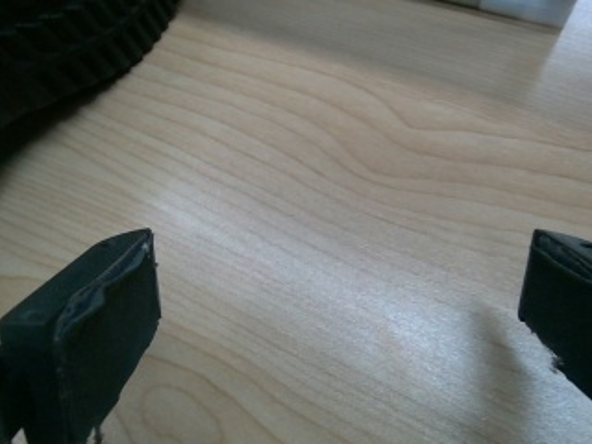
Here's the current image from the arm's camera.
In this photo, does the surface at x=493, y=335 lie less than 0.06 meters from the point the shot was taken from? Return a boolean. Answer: False
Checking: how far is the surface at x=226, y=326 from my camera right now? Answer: 0.117 meters.
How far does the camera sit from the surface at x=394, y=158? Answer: 0.141 meters.
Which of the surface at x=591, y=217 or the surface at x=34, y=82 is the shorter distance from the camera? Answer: The surface at x=591, y=217.
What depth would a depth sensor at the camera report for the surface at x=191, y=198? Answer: 0.142 meters.
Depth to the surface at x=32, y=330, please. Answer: 0.056 meters.
